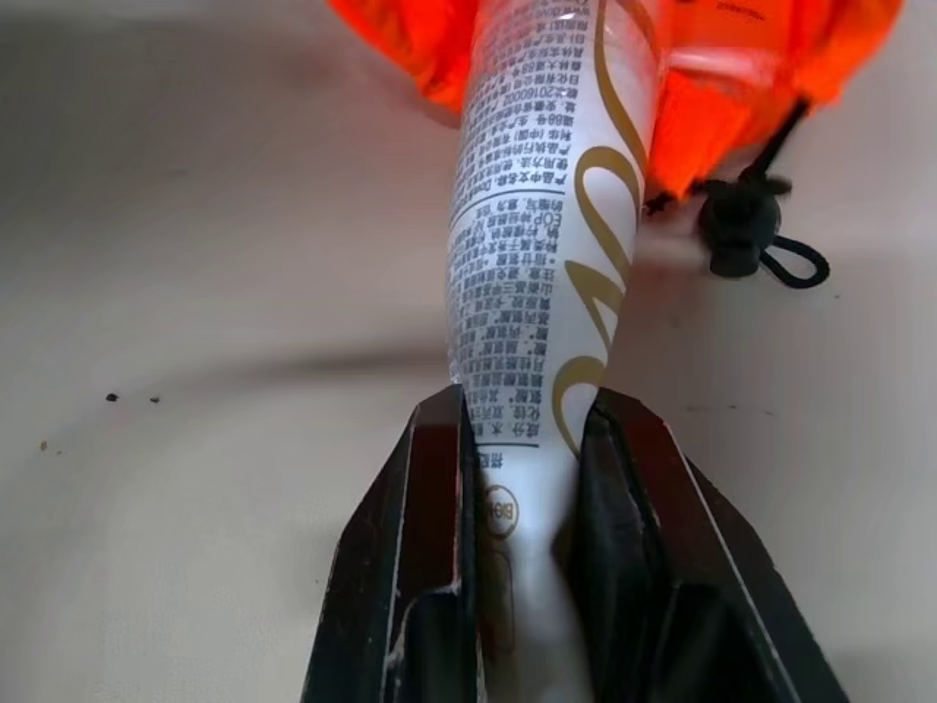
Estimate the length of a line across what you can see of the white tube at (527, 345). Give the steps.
Actual size ≈ 2.2 cm
Opposite edges: (451, 338), (607, 354)
Size in the image = sqrt((607 - 451)^2 + (354 - 338)^2) = 157 px
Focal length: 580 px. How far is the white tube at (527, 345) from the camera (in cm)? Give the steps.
Distance = focal length * actual size / size in the image = 580 * 2.2 / 157 = 8.1 cm
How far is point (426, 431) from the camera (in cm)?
7.6
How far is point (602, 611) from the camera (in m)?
0.065
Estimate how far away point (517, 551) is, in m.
0.071
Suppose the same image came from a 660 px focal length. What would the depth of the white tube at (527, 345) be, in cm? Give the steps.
Distance = focal length * actual size / size in the image = 660 * 2.2 / 157 = 9.2 cm
